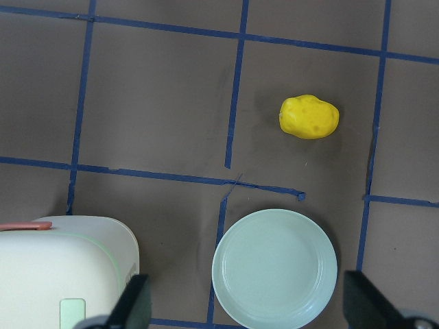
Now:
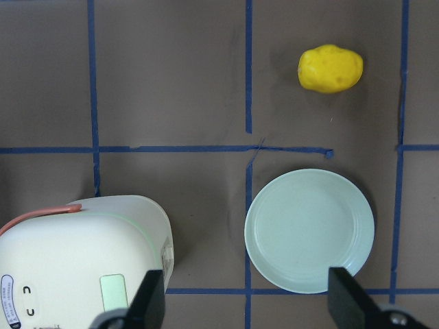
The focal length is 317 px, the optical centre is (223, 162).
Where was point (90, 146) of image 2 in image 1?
[69, 163]
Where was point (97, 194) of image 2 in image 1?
[68, 212]
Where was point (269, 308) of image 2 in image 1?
out of view
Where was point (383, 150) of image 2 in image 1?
[352, 198]
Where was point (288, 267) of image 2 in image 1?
[251, 305]
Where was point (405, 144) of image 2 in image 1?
[371, 194]
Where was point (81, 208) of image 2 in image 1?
[52, 226]
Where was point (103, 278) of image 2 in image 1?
[63, 301]
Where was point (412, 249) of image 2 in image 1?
hidden
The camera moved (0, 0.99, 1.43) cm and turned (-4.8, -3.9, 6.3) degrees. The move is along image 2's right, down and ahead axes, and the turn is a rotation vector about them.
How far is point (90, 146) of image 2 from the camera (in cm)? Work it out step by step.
Match in image 1: (69, 163)
Lens distortion: small
Corrected for the turn = (69, 163) rotated by (4.8, 3.9, -6.3) degrees = (94, 152)
Shift in y = 152 − 146 = 6 px, too small to triangulate
Depth by eye ≈ 50.6 cm
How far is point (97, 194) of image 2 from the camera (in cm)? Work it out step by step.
Match in image 1: (68, 212)
Lens distortion: small
Corrected for the turn = (68, 212) rotated by (4.8, 3.9, -6.3) degrees = (100, 199)
Shift in y = 199 − 194 = 5 px, too small to triangulate
Depth by eye ≈ 51.3 cm
